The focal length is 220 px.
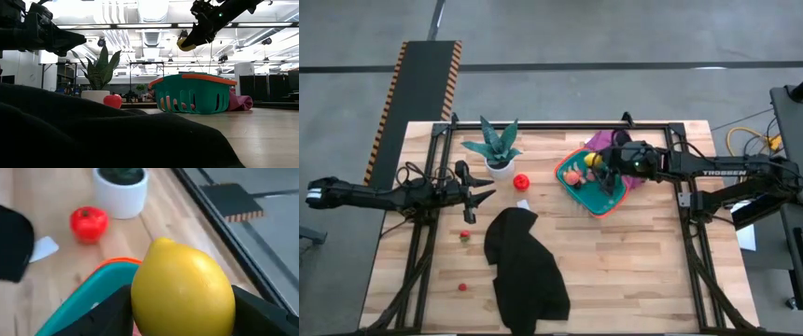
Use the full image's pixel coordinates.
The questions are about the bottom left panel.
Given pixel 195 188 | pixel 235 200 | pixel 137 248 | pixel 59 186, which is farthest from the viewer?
pixel 235 200

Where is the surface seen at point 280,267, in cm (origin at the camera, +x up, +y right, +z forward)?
(-11.5, 98.2, 160.5)

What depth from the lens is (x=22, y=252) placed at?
33.7cm

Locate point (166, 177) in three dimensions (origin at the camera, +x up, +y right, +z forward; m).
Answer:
(0.181, 0.042, 0.546)

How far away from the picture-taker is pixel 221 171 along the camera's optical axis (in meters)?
2.30

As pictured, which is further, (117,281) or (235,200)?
(235,200)

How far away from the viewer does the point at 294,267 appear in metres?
1.63

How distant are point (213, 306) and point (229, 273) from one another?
331 millimetres

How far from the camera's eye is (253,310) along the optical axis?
7.8cm

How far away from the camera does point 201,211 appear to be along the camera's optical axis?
19.05 inches

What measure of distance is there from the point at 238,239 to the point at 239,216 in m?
1.52

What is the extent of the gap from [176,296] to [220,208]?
1.87 m

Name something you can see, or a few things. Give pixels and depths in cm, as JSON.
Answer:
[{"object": "yellow toy lemon", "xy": [182, 304], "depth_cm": 7.9}]

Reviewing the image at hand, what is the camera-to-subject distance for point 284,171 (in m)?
2.54

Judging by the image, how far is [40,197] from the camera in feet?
1.42

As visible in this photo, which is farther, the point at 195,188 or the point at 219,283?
the point at 195,188

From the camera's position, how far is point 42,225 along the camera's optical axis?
15.34 inches
